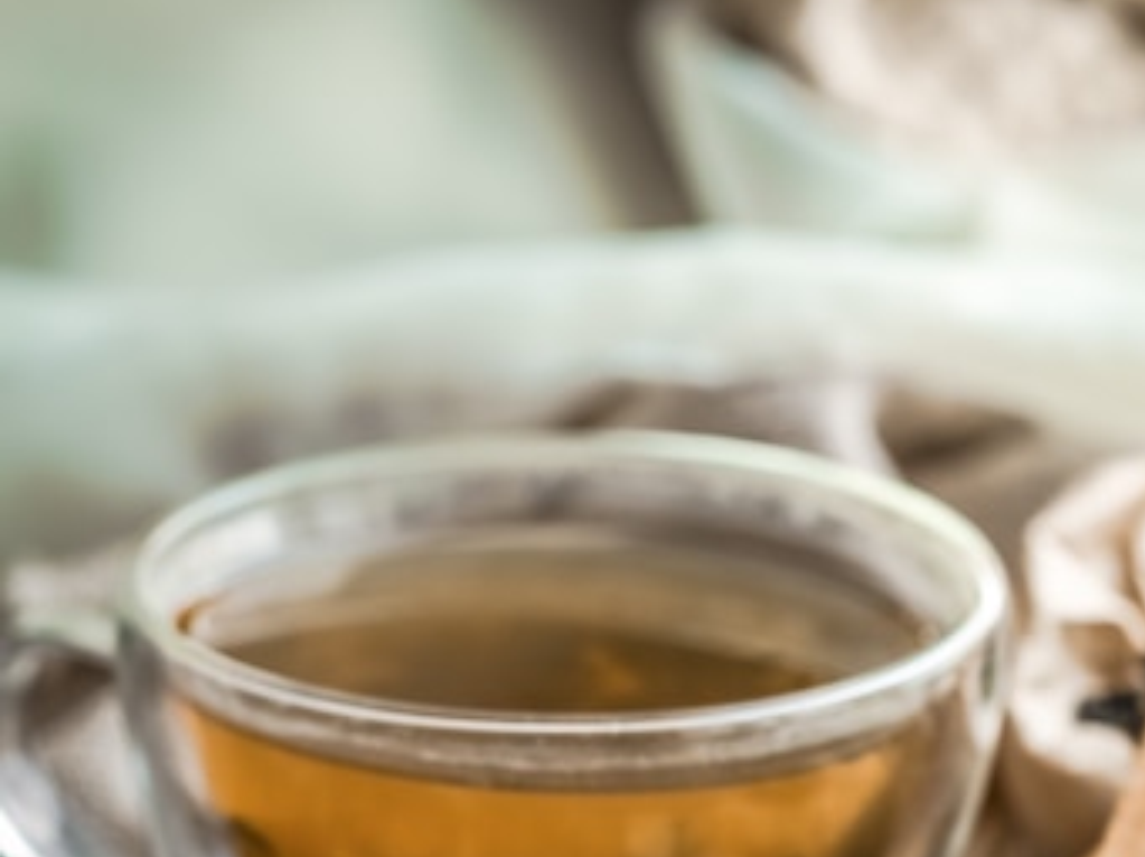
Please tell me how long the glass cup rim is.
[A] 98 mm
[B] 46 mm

A

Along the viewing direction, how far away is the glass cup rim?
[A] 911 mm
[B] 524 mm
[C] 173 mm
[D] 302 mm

B

